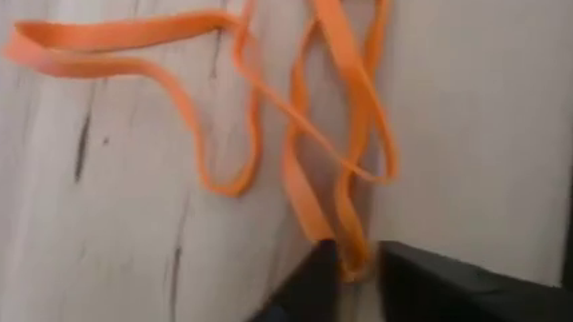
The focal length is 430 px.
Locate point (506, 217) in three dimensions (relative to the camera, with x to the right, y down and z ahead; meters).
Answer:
(0.054, 0.014, 0.103)

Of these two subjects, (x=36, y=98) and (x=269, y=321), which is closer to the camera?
(x=269, y=321)

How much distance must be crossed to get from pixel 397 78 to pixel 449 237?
1.57 inches

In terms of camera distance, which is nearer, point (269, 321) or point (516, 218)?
point (269, 321)

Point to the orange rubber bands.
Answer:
(297, 119)

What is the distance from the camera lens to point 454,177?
100 millimetres

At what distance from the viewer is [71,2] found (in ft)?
0.36

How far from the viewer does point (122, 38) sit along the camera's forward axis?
0.355 ft

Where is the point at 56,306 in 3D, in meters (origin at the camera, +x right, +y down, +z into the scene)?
(-0.054, 0.034, 0.103)

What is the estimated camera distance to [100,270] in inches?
4.08

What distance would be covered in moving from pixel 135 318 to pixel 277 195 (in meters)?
0.04

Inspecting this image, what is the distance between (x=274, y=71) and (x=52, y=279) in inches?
2.82

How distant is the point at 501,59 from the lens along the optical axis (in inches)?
4.17

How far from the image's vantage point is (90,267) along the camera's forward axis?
104 mm

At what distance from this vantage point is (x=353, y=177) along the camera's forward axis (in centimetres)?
9.9

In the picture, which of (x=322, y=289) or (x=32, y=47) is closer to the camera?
(x=322, y=289)

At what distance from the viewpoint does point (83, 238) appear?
0.10 m
